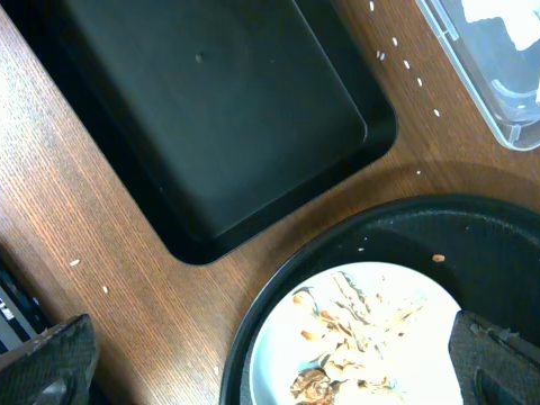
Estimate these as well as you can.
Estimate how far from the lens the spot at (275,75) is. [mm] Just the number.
287

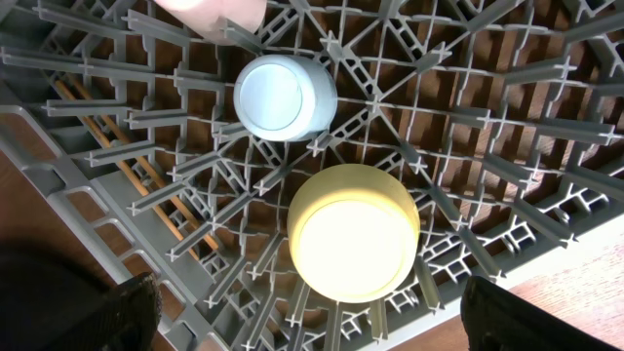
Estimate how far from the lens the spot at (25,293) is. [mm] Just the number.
434

